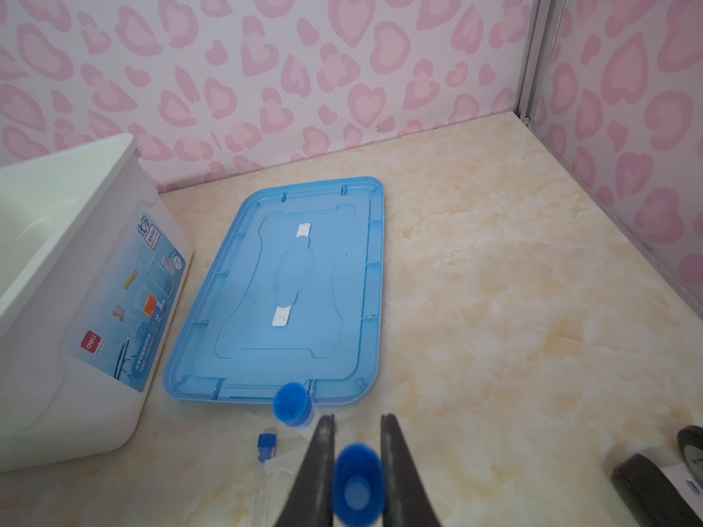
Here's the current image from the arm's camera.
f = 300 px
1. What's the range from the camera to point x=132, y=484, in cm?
28.3 centimetres
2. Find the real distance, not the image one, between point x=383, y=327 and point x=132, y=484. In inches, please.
11.1 inches
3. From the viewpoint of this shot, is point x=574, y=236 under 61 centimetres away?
Yes
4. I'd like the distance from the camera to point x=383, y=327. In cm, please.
32.9 centimetres
